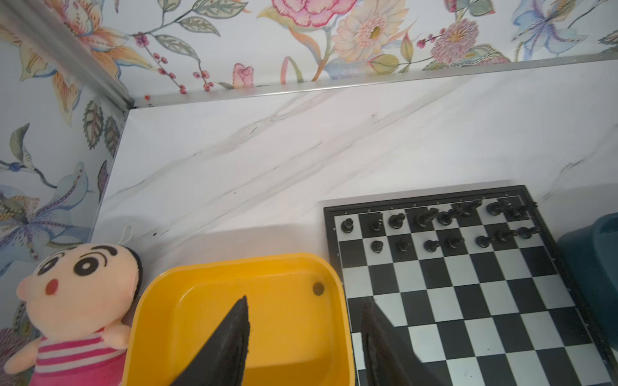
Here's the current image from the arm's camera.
The yellow tray seen at (160, 301) is on the left or the right of the end effector?

left

Along the gripper's forward direction, how far do the fingertips have left to the yellow tray seen at (160, 301) (centimetres)? Digits only.

13.0

